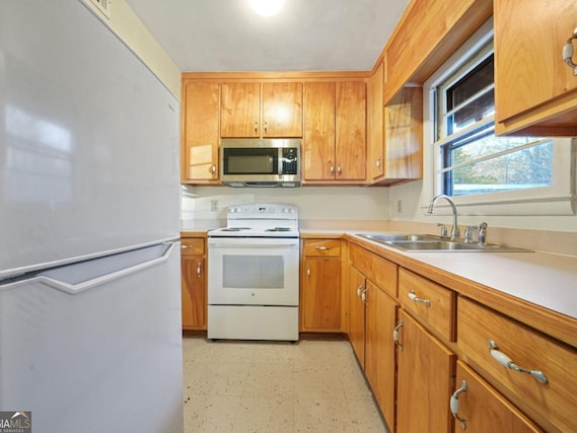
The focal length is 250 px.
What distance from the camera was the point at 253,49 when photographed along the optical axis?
196cm

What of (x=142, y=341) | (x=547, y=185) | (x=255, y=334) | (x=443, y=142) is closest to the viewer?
(x=142, y=341)

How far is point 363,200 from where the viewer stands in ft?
8.37

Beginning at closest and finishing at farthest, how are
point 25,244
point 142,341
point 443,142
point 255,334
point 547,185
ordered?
point 25,244
point 142,341
point 547,185
point 443,142
point 255,334

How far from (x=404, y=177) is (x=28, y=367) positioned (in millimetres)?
2087

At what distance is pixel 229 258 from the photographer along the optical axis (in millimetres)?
2037

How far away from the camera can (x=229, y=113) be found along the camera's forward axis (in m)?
2.29

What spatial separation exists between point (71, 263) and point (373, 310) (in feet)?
4.22

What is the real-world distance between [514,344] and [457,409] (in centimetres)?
29

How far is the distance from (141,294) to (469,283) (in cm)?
88

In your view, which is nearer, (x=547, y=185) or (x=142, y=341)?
(x=142, y=341)

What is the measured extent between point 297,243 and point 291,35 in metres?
1.54

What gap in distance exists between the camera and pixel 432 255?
0.94 m

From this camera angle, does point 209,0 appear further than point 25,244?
Yes

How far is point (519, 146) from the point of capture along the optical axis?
111 centimetres

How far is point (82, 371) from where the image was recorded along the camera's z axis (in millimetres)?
528

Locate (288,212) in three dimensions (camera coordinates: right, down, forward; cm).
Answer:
(0, -4, 249)

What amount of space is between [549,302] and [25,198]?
93 cm

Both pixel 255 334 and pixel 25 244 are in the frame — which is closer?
pixel 25 244

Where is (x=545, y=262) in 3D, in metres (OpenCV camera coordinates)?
(0.82, 0.15, 0.79)

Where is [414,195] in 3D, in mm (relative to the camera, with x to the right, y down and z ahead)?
(1030, -174, 2031)

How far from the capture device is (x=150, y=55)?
6.21ft

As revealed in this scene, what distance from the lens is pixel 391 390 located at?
1.06m
